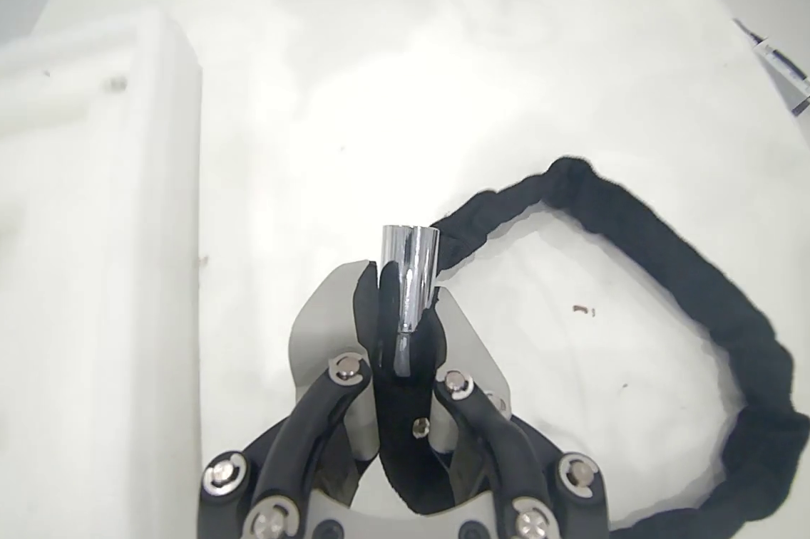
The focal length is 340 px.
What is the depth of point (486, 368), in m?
0.10
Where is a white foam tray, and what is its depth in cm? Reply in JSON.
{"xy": [77, 272], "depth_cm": 15.1}
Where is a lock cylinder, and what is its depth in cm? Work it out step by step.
Position in the image: (411, 272)
Edge pixels: (399, 374), (411, 225)
Span in pixels = √((411 - 399)² + (374 - 225)²) = 149 px
True span ≈ 5.0 cm
Depth = focal length · true span / span in pixels = 340 · 5.0 / 149 = 11.4 cm
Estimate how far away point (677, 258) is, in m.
0.17
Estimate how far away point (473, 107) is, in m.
0.22
